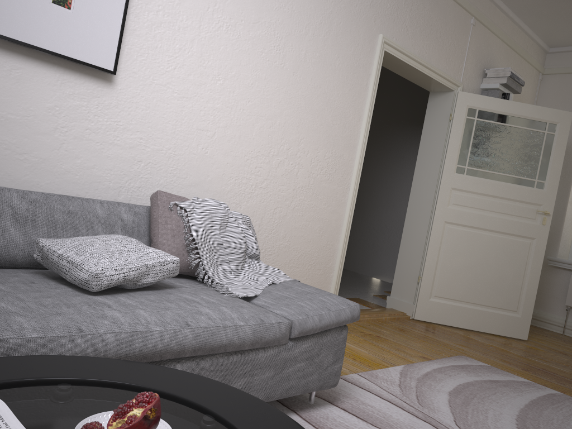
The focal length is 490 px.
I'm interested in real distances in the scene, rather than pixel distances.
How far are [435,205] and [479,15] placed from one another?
1850 mm

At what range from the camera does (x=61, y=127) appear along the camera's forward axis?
7.70 ft

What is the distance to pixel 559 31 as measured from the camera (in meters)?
5.30

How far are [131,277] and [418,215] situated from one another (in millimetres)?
3416

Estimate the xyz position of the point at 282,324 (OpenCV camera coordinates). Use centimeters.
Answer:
(-9, 43, 193)

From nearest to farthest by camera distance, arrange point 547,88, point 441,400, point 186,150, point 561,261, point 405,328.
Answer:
point 441,400, point 186,150, point 405,328, point 561,261, point 547,88

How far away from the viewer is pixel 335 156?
12.0ft

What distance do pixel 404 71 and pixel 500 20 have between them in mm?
1500

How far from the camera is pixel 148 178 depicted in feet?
8.81

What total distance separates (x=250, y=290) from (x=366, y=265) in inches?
211

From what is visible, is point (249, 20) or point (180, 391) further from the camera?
point (249, 20)

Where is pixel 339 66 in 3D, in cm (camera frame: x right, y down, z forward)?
(24, -106, 355)

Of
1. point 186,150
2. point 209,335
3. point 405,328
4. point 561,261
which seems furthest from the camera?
point 561,261

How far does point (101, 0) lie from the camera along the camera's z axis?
2325 millimetres

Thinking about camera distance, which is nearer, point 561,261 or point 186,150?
point 186,150

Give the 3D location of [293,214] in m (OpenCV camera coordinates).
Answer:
(-0.09, -0.01, 3.46)

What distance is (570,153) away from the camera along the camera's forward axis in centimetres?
556

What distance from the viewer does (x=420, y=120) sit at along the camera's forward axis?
7030mm

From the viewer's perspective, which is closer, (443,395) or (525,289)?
(443,395)

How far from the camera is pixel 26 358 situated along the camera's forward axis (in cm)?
112

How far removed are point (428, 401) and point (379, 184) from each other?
16.7 ft

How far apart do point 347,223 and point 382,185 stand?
12.1ft

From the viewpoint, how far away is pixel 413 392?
104 inches
